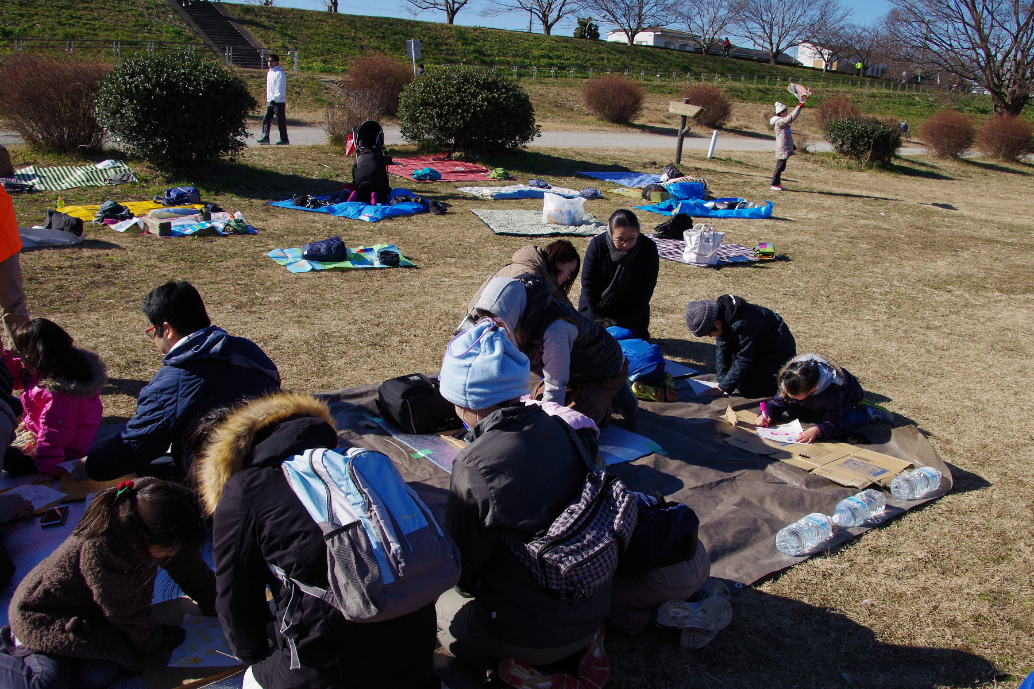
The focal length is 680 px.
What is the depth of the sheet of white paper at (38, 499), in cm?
319.1
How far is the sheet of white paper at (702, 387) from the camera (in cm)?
516.8
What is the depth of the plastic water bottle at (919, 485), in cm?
377.0
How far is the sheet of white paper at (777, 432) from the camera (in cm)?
434.8
